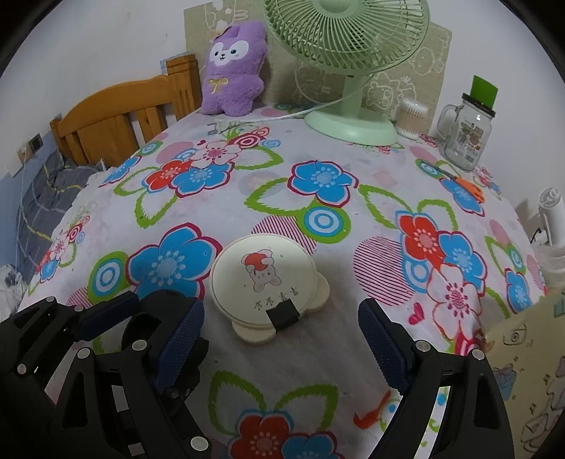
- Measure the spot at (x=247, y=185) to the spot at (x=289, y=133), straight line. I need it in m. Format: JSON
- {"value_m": 0.147}
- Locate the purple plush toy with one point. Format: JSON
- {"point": [235, 71]}
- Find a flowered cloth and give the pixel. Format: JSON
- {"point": [247, 198]}
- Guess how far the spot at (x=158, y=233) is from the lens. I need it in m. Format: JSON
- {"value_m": 0.179}
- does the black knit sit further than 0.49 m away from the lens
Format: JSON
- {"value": null}
